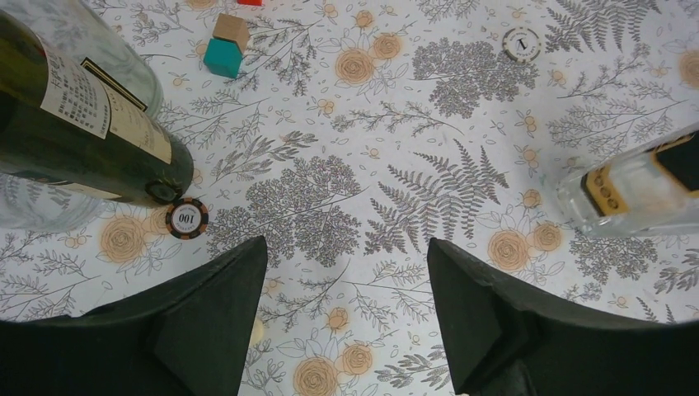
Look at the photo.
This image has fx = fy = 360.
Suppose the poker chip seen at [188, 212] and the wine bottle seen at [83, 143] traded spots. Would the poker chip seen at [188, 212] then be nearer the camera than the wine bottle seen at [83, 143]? yes
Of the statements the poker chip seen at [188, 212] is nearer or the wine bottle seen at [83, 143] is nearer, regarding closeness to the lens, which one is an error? the poker chip is nearer
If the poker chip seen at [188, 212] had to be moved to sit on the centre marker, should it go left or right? right
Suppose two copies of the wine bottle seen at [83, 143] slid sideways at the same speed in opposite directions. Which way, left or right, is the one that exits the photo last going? right
